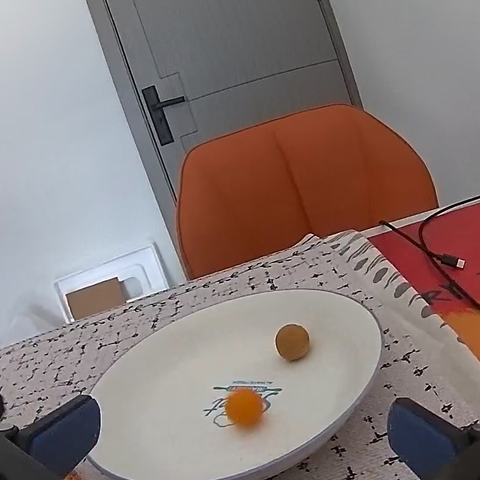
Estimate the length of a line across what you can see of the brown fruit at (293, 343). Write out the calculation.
Actual size ~ 2.7 cm
Edge pixels: (288, 323), (297, 360)
Apparent size = sqrt((297 - 288)**2 + (360 - 323)**2) = 38 px
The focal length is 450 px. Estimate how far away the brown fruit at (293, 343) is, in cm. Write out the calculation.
Depth = focal length * actual size / apparent size = 450 * 2.7 / 38 = 32.0 cm
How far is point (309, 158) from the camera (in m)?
0.82
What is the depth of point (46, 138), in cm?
159.4
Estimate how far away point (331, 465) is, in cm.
23.0
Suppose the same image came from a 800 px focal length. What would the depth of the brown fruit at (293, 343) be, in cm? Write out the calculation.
Depth = focal length * actual size / apparent size = 800 * 2.7 / 38 = 56.8 cm
